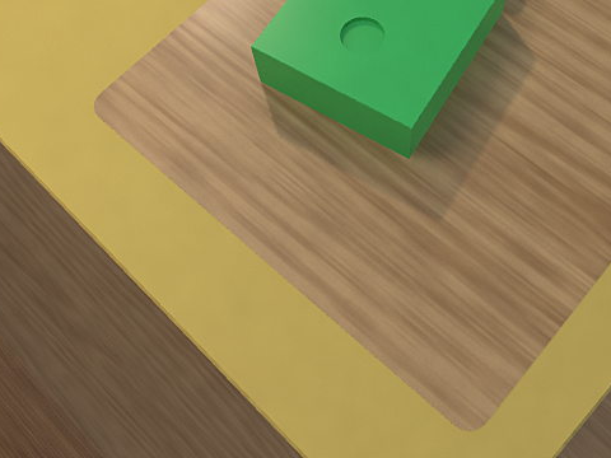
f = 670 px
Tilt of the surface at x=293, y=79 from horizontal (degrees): 90
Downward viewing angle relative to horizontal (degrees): 68
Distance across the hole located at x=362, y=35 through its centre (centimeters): 2.8
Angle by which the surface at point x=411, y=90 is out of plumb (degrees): 90
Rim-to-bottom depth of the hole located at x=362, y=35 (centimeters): 0.4
